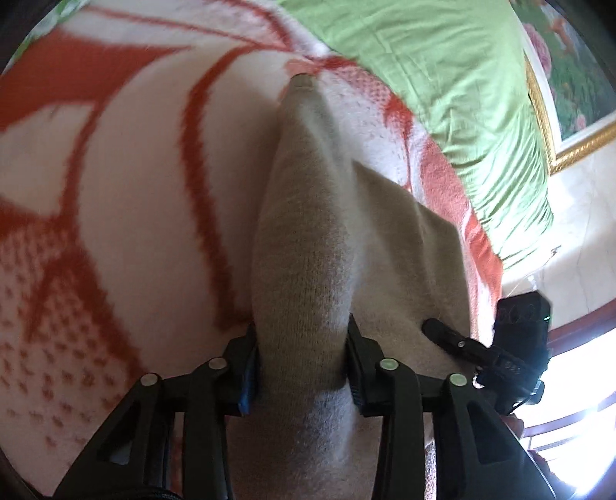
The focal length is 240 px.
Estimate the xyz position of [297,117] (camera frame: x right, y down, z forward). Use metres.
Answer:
(-0.006, -0.093, 0.139)

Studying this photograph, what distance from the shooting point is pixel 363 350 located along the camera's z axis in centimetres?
8.7

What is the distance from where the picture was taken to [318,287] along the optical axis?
97 millimetres

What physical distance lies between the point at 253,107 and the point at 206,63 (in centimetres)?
7.2

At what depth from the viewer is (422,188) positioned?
1.295ft

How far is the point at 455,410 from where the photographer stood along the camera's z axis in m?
0.05

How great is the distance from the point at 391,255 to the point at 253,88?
0.20 metres

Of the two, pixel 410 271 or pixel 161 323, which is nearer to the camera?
pixel 161 323

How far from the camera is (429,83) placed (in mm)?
266

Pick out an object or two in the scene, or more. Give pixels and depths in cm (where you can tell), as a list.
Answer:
- red-and-white patterned blanket (127, 162): 11.1 cm
- bright window (578, 415)
- small grey-beige knitted garment (308, 239): 10.5 cm
- green sheet (442, 77): 24.7 cm

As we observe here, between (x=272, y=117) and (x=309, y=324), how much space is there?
0.612ft

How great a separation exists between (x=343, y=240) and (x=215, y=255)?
0.08m

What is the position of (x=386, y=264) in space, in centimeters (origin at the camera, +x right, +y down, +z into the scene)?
(6.7, 0.6, 18.8)

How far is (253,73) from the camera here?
18.5cm

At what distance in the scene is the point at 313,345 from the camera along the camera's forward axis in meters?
0.09

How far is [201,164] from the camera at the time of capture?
0.14 m

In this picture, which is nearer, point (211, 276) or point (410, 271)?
point (211, 276)
